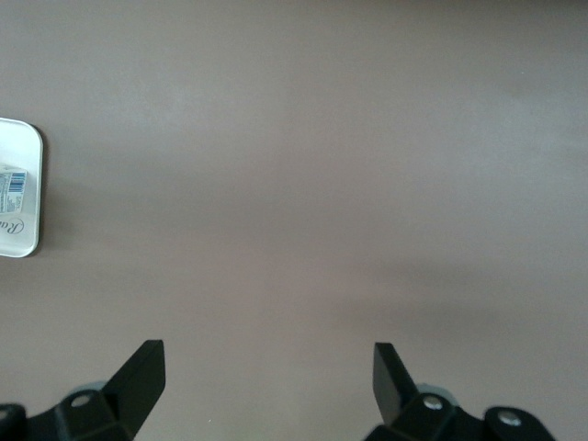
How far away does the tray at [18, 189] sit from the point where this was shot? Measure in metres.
0.56

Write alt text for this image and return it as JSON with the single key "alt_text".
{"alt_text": "A robot gripper's two fingers over a plain, pale surface, with a labelled white object partly visible at the left edge."}

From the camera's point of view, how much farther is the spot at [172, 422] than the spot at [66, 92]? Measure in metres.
0.09

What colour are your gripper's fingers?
Black

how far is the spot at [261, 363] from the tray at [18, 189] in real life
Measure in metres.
0.49

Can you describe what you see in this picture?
I see a mostly empty, smooth greyish surface with a rounded white object bearing a barcode label cut off at the left edge, and the two fingers of my gripper at the bottom.

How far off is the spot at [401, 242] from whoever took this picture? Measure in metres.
0.58

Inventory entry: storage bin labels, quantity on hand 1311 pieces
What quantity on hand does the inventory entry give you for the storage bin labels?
The entry gives a quantity of 1311 pieces.

